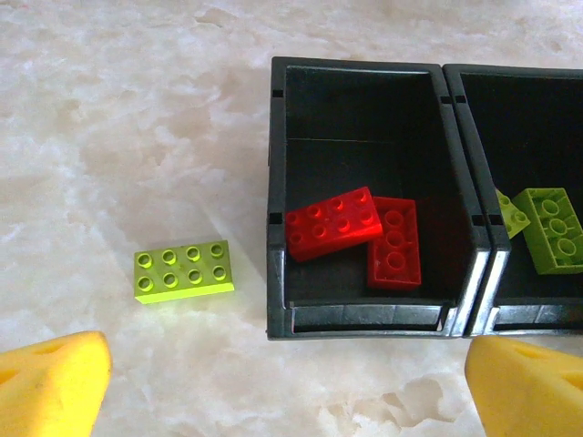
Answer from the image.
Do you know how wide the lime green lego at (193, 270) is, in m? 0.034 meters
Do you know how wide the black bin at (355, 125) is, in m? 0.120 meters
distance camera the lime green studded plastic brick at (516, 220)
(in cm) 26.1 centimeters
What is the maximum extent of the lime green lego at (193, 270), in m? 0.063 meters
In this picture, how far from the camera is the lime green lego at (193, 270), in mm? 236 millimeters
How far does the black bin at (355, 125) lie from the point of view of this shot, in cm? 29.7 centimeters
